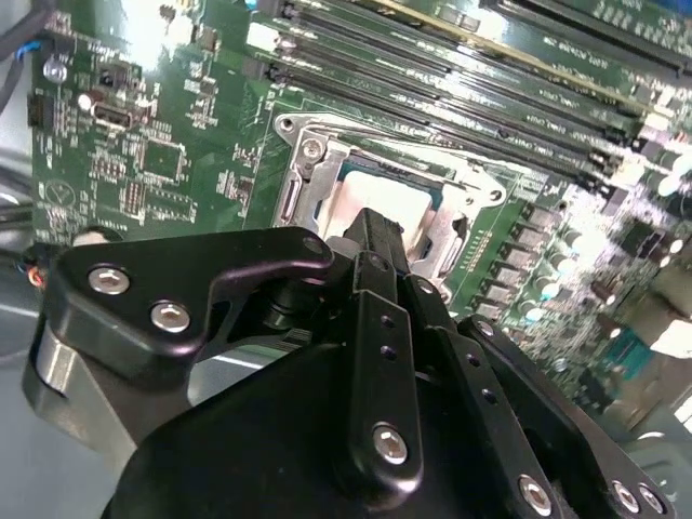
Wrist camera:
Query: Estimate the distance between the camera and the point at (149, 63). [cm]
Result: 16.0 centimetres
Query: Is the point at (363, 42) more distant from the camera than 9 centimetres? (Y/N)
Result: Y
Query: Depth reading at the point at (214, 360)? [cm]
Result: 21.6 centimetres
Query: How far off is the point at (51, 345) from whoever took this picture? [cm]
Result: 6.9 centimetres
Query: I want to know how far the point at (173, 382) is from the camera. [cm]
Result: 6.9 centimetres
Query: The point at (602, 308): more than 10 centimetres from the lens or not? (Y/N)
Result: Y
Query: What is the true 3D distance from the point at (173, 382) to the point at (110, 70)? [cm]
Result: 14.2 centimetres
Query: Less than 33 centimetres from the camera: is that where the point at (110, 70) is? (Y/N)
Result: Y
